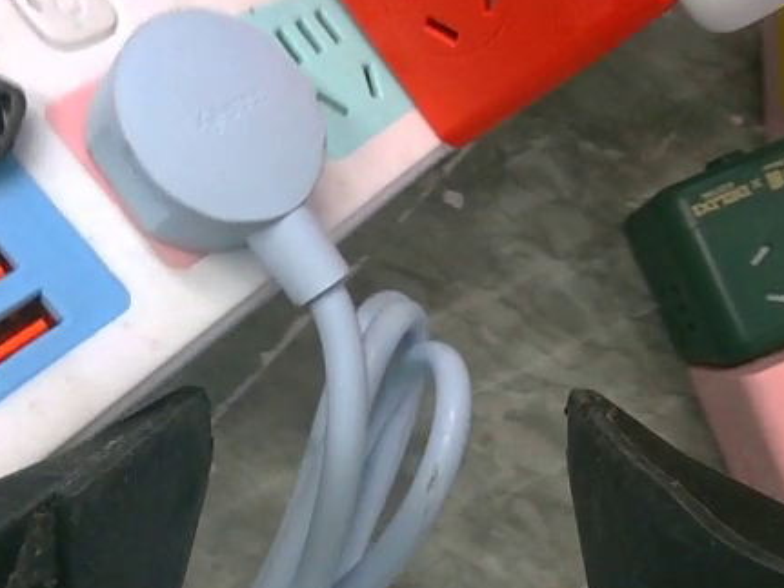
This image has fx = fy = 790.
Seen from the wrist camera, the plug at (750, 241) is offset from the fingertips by 10.5 centimetres to the right.
